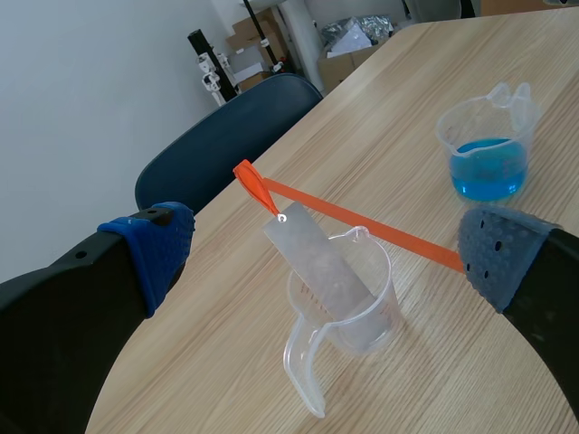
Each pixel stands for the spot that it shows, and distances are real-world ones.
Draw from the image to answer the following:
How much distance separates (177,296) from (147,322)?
52mm

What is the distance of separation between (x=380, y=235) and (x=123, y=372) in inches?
14.18

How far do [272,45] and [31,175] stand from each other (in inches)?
69.09

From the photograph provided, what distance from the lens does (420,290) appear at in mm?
356

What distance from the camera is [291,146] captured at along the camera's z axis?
652mm

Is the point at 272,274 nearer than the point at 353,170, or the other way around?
the point at 272,274

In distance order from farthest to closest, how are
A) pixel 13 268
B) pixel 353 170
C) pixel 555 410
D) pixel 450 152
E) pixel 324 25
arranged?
1. pixel 324 25
2. pixel 13 268
3. pixel 353 170
4. pixel 450 152
5. pixel 555 410

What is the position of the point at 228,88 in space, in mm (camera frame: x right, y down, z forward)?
(-343, -725, 1898)

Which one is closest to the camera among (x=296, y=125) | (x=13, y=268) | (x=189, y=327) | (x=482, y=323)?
(x=482, y=323)

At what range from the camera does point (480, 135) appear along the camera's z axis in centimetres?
41.6

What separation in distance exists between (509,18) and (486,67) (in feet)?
0.553

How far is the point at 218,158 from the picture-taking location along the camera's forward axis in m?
0.711

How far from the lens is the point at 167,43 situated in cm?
169.6

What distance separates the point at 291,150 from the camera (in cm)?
64.1

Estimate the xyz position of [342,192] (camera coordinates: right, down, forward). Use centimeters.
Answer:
(7.1, -4.4, 50.7)

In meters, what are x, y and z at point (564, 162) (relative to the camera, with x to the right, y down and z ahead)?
(0.301, -0.068, 0.390)

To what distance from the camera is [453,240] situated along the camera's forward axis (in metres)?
0.380

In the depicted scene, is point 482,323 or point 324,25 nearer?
point 482,323

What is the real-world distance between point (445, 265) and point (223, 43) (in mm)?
2331

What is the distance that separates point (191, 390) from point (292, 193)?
30.5cm

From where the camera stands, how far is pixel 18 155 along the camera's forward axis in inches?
42.97

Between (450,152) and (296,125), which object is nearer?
(450,152)

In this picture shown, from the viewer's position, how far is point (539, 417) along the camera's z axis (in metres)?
0.252
